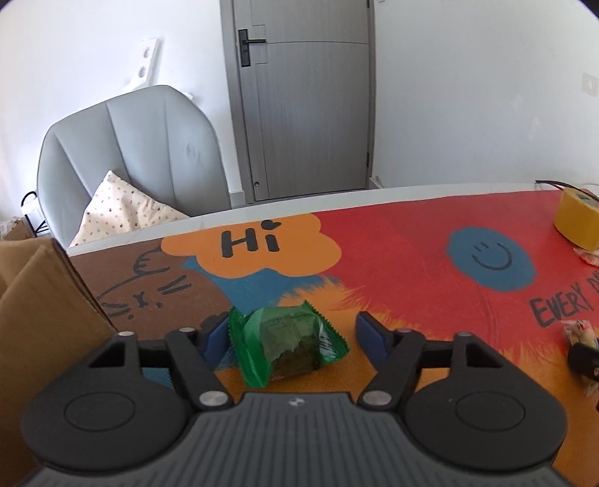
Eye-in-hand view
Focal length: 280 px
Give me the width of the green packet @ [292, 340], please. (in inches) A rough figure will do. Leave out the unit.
2
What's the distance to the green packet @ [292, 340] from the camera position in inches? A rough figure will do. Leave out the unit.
5
